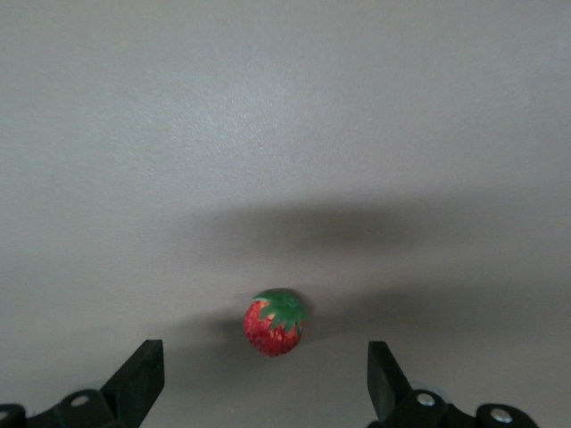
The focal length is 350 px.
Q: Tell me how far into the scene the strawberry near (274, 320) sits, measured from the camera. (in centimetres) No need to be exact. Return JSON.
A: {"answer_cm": 17}
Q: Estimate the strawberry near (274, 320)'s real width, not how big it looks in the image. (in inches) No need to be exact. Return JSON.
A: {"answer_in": 1}
